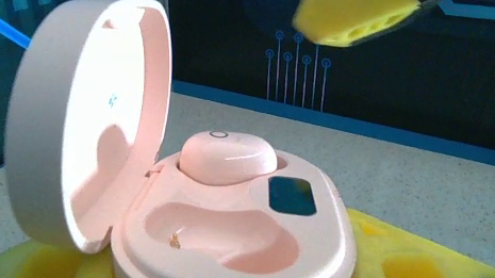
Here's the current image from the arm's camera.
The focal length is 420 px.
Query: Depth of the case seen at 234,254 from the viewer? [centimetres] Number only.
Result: 7.4
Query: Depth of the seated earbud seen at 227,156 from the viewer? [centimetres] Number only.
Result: 9.1
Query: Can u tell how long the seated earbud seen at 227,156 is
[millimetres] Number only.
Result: 22
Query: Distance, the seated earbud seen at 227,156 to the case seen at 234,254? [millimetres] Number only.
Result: 22
